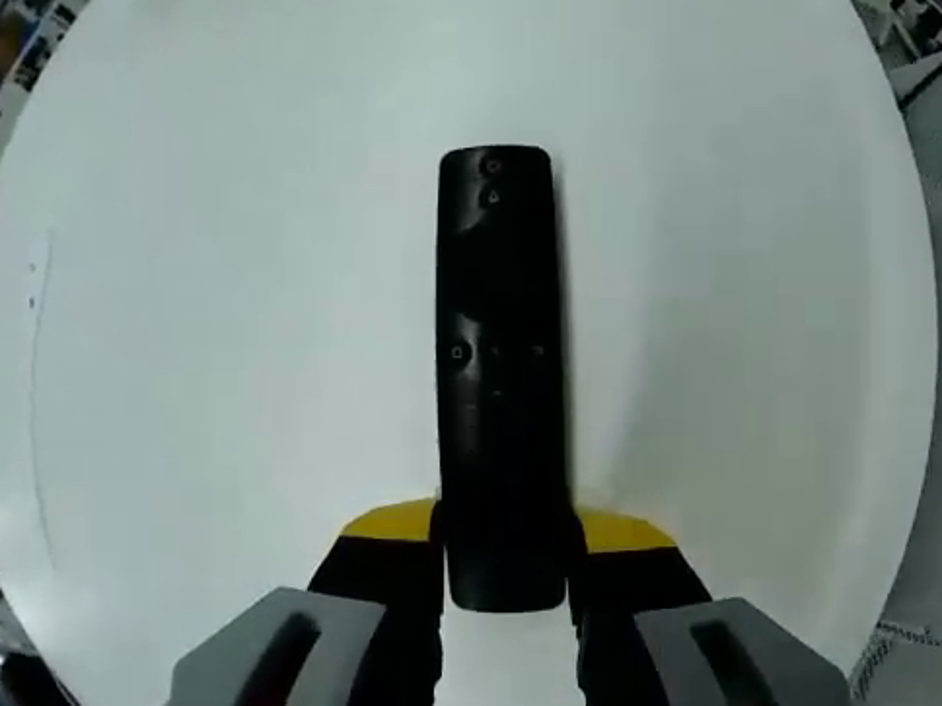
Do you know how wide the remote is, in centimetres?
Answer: To fit around the remote, the fingers should spread 3.6 cm.
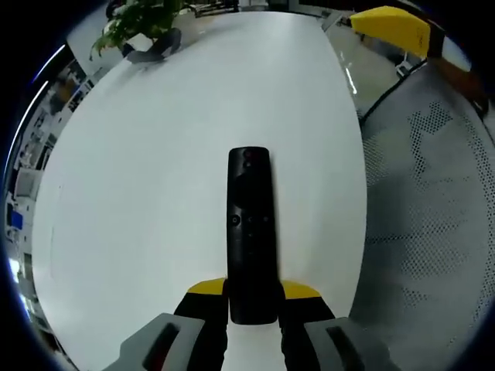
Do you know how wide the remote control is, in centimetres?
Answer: To fit around the remote control, the fingers should spread 3.5 cm.
